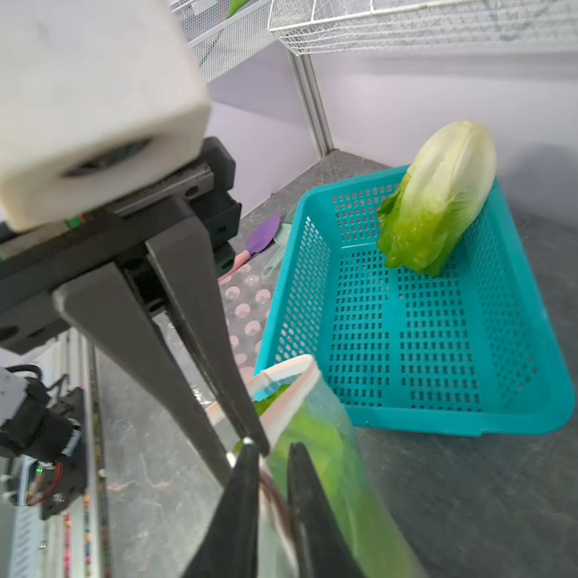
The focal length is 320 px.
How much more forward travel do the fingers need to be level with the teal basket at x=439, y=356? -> 24.9 centimeters
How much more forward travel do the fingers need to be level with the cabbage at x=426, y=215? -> 33.1 centimeters
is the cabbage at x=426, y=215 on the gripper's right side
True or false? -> True
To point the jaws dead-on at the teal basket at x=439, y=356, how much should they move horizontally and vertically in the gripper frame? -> 20.0 centimeters to the right, then 16.0 centimeters down
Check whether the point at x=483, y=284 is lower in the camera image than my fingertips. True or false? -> False
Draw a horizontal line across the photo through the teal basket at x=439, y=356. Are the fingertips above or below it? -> Below
